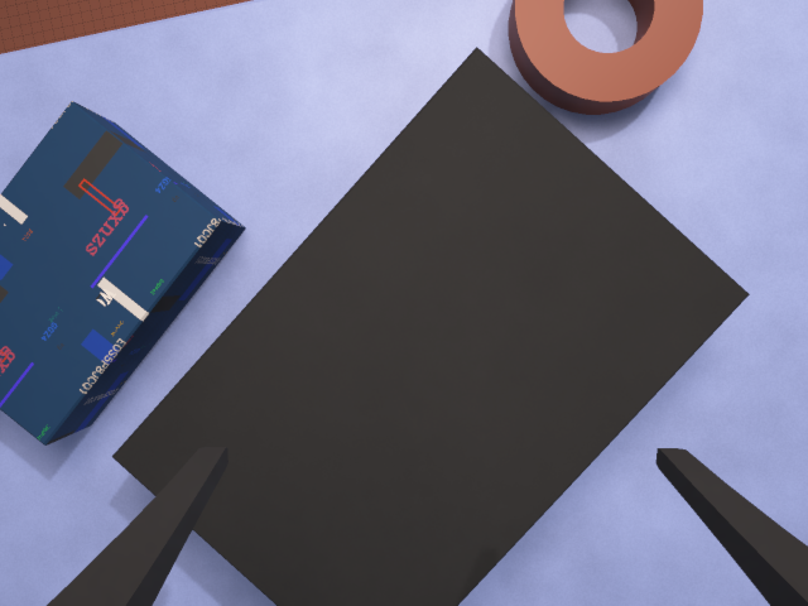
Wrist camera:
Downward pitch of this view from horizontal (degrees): 87
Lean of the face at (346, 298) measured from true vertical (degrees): 90
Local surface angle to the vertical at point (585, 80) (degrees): 90
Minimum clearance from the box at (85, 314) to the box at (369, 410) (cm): 2.3
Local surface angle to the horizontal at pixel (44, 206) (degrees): 0
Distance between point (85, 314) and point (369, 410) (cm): 10.4
